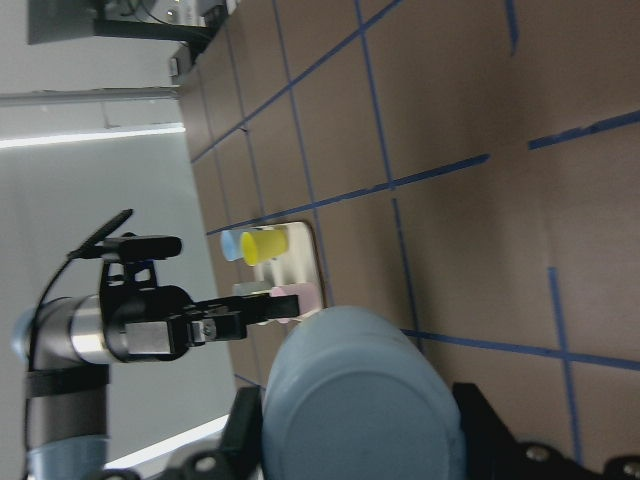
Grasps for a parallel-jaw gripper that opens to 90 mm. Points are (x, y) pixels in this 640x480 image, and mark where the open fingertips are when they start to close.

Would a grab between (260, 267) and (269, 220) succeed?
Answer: Yes

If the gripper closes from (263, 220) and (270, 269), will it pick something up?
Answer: Yes

